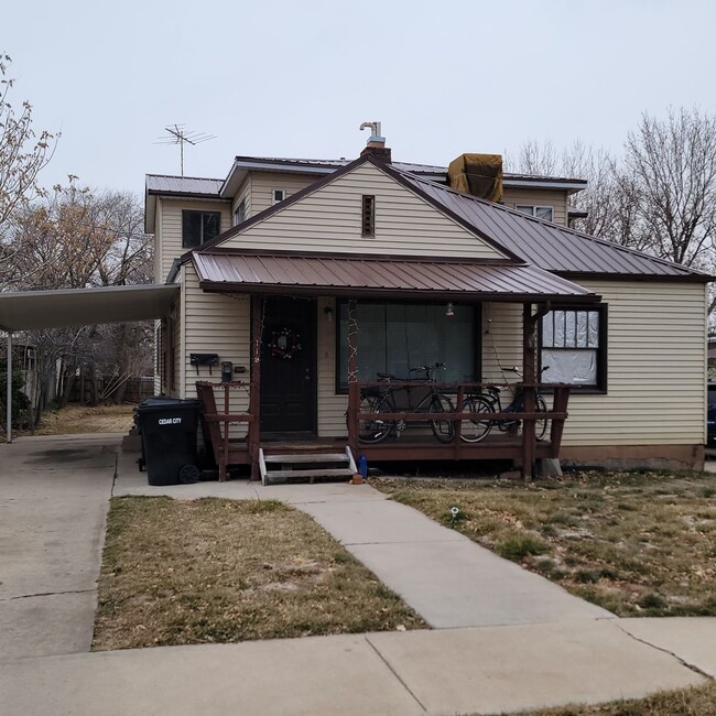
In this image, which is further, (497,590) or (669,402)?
(669,402)

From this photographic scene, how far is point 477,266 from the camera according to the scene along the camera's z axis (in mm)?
13570

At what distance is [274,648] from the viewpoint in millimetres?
4902

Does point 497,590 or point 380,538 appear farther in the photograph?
point 380,538

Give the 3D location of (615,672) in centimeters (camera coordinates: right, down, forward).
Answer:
(148, 181, 462)

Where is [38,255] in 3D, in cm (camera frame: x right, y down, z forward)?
(-1053, -339, 2647)

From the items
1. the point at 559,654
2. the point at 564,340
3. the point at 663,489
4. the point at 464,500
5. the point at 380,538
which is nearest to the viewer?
the point at 559,654

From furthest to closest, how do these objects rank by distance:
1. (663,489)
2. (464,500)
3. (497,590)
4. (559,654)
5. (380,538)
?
(663,489) → (464,500) → (380,538) → (497,590) → (559,654)

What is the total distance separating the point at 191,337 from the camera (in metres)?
12.4

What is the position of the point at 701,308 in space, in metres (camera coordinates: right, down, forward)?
(6.34, -0.91, 14.85)

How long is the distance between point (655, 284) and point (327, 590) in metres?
10.8

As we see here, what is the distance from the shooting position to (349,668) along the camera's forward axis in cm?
461

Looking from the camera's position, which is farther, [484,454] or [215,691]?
[484,454]

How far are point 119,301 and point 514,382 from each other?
740 cm

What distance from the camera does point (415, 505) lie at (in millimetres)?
9414

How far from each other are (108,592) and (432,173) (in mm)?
16240

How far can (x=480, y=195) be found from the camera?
18594 millimetres

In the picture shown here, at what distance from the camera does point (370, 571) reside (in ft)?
21.5

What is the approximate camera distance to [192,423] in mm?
11477

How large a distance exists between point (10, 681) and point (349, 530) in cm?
412

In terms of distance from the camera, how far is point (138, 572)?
6.44 meters

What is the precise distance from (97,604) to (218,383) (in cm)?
601

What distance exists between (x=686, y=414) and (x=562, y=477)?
3399mm
